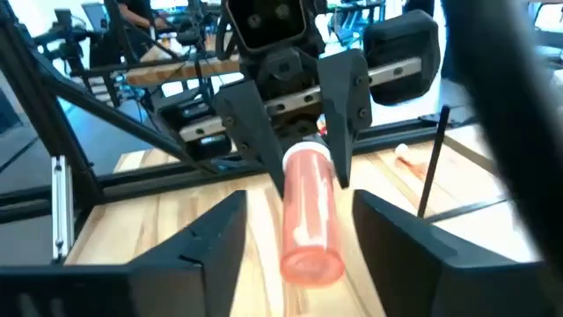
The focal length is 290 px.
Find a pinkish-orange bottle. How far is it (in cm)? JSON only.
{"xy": [311, 265], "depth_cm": 9.2}
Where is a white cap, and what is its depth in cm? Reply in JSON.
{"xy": [305, 145], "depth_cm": 13.8}
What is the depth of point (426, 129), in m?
0.600
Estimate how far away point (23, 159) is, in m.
2.327
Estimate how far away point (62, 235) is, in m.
0.416
